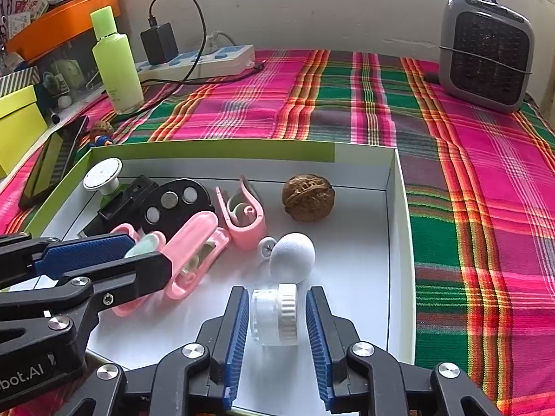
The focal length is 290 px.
Question: If this photo were flipped vertically, top to bottom, would the heater be on the left or right side of the white lid?
Answer: right

Question: From the camera's view, is it untrue that the white lid is not to the left of the heater?
Answer: yes

Question: Starting a slow downward pan at the top of the picture, which would a viewer see before the other: the walnut or the white lid?
Answer: the walnut

